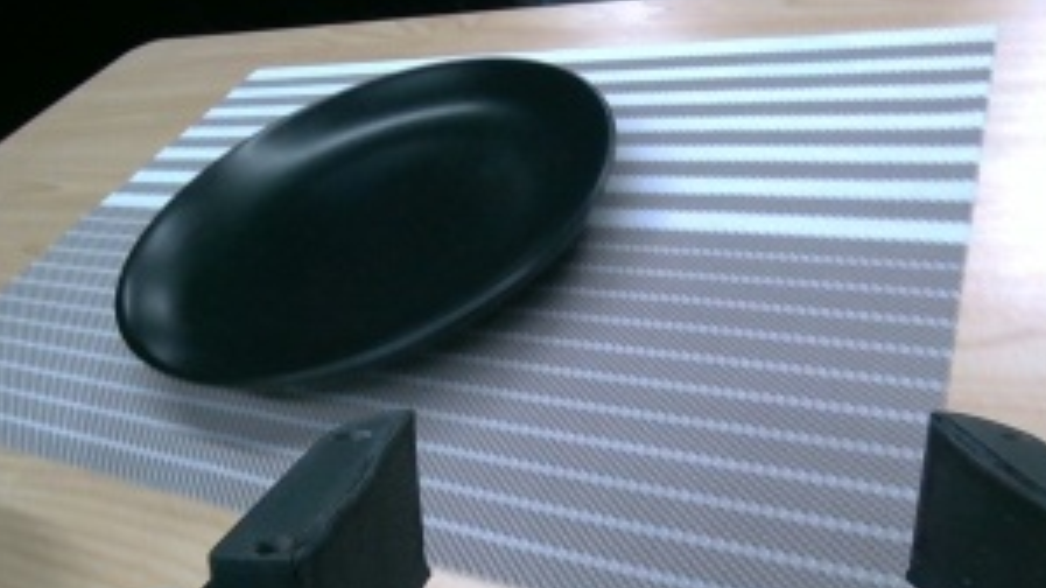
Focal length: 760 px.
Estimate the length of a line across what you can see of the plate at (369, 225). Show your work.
Actual span ≈ 20.1 cm
Edges: (131, 345), (607, 107)
Span in pixels = √((607 - 131)² + (345 - 107)²) = 532 px
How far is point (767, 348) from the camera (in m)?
0.240
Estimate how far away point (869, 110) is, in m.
0.311
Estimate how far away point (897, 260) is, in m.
0.252
